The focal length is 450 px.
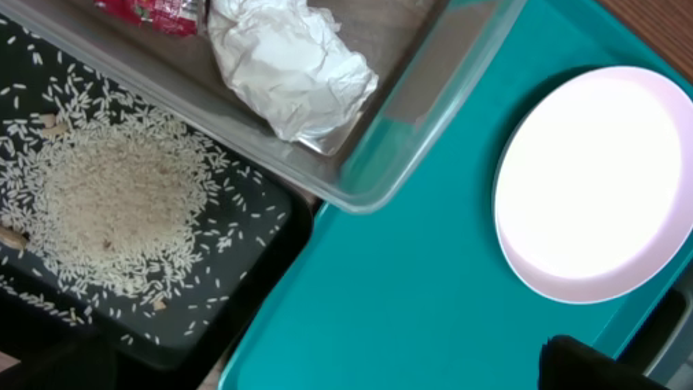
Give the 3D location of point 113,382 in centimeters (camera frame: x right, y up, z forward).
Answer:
(-5.1, -4.1, 9.5)

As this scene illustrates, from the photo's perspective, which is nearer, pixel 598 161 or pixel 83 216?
pixel 83 216

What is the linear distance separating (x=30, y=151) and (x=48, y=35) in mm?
122

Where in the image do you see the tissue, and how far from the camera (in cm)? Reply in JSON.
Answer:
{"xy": [279, 44], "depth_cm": 24.7}

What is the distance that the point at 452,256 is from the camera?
0.358 meters

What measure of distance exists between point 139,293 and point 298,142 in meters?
0.157

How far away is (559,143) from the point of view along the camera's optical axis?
0.349 meters

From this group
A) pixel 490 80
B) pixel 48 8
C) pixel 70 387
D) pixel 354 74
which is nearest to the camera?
pixel 70 387

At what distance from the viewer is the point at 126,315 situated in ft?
1.028

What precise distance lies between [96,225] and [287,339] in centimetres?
16.1

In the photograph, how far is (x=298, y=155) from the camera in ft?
0.878

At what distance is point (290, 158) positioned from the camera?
243 millimetres

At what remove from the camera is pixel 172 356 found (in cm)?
32.8

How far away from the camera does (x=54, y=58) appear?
0.870ft

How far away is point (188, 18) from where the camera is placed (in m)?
0.266

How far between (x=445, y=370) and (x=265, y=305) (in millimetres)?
170

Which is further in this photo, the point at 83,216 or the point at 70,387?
the point at 83,216

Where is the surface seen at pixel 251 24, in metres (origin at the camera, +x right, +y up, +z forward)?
(-0.052, 0.094, 0.244)
